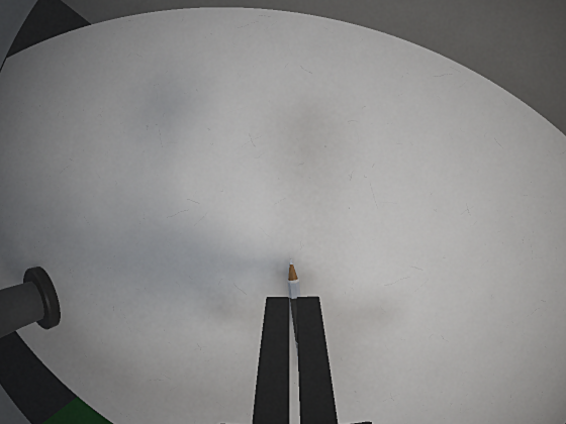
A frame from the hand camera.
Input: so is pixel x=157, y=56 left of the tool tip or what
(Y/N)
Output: Y
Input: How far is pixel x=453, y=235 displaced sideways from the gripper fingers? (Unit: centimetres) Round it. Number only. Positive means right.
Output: 13
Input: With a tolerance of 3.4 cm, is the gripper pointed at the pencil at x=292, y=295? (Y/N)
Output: Y
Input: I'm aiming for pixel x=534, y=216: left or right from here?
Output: right
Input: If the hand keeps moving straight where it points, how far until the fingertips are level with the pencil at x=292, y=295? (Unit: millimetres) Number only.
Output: 31
